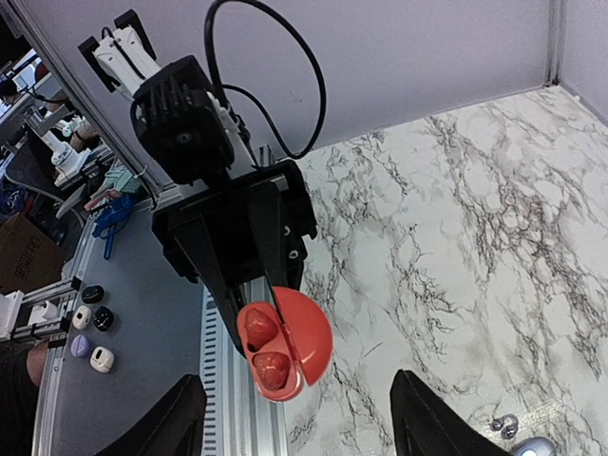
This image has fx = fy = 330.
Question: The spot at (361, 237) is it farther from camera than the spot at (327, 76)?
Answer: No.

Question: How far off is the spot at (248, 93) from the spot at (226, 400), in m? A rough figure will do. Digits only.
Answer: 0.53

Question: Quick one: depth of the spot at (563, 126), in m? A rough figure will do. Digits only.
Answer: 0.46

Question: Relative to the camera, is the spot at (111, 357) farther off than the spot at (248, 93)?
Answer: No.

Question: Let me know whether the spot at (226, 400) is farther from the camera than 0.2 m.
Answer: Yes.

